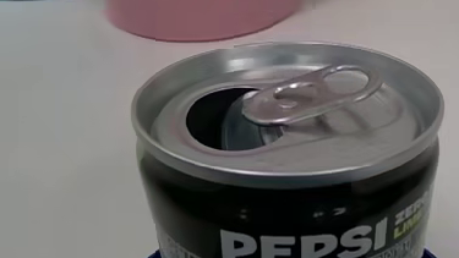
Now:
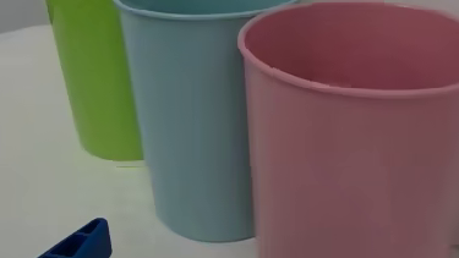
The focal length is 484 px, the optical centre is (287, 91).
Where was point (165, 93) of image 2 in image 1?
out of view
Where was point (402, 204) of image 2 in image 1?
out of view
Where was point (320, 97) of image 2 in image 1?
out of view
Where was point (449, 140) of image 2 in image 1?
out of view
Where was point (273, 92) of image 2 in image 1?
out of view
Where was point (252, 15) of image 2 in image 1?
out of view
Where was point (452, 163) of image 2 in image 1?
out of view
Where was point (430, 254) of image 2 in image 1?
out of view
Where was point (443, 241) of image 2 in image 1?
out of view
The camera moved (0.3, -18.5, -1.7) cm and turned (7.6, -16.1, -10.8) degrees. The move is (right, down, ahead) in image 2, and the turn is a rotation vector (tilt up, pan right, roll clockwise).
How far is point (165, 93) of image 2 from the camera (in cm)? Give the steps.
Same point in image 1: out of view, so can't triangulate
Estimated depth ≈ 37.9 cm
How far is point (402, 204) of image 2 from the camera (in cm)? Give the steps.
Same point in image 1: out of view, so can't triangulate
Estimated depth ≈ 27.5 cm
